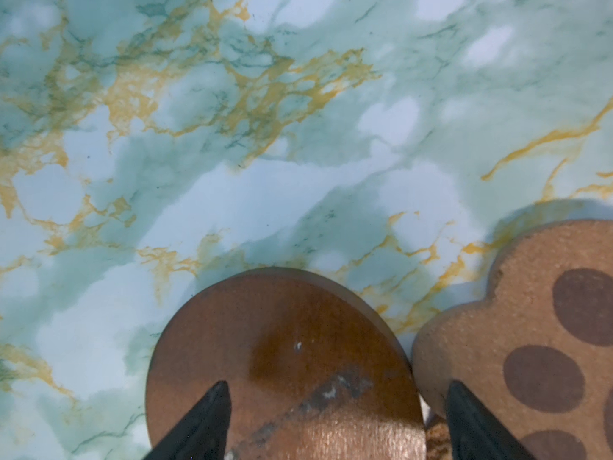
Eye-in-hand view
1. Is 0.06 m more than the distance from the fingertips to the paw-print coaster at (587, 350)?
no
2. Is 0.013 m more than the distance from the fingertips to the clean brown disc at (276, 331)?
no
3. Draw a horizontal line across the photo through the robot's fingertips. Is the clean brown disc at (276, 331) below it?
no
